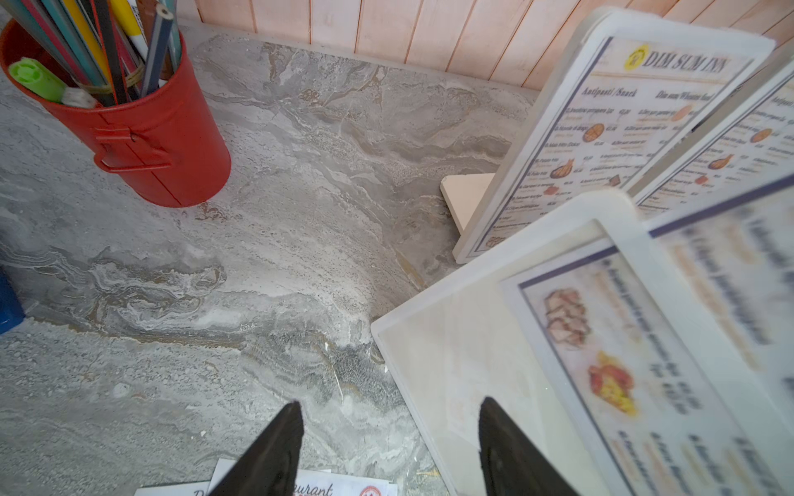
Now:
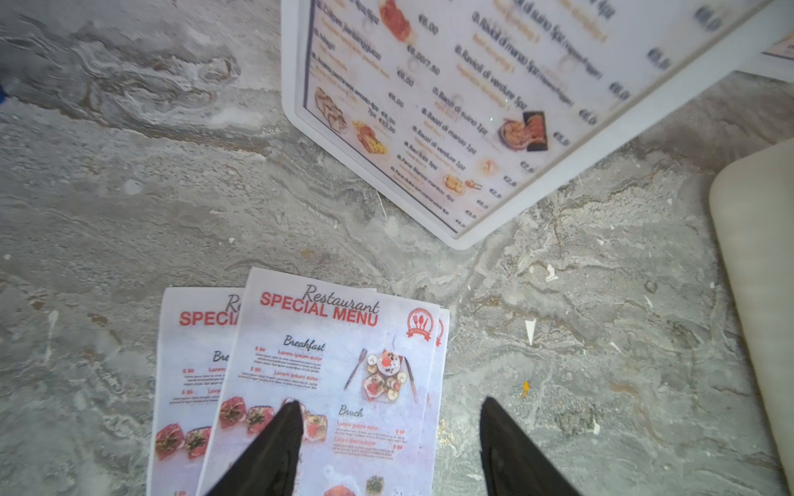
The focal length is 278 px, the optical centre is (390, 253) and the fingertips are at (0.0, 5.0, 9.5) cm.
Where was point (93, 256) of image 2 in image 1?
[74, 462]
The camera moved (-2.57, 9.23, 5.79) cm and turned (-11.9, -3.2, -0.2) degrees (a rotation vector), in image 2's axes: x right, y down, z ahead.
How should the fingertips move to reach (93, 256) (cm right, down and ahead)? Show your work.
In image 1: (74, 462)
Lens distortion: small, but non-square pixels can throw off triangulation
Depth ≈ 17.6 cm
Right of the camera = (x - centre x) × depth / focal length = (93 - 390) × 17.6 / 278 = -18.8 cm
Down from the camera = (y - centre y) × depth / focal length = (256 - 253) × 17.6 / 278 = 0.2 cm
From the fingertips = (right, down, depth) - fingertips = (-18.8, 0.2, 17.6) - (0.0, 5.0, 9.5) = (-18.8, -4.8, 8.1) cm
If I closed now, would that point be between the fingertips? no
